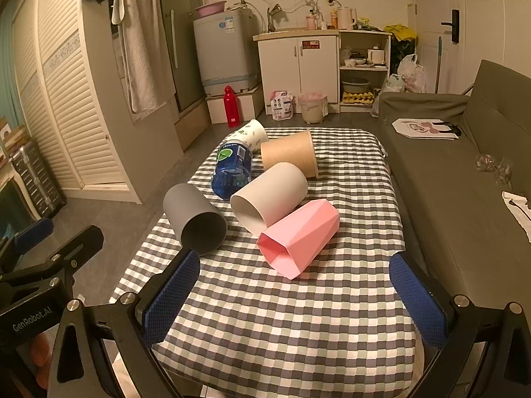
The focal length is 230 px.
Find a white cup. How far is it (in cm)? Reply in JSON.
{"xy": [267, 196], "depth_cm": 29.0}
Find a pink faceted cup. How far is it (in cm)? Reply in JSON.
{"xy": [299, 236], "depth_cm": 24.1}
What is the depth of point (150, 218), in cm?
108.3
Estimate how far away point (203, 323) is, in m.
0.207
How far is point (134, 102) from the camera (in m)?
1.045
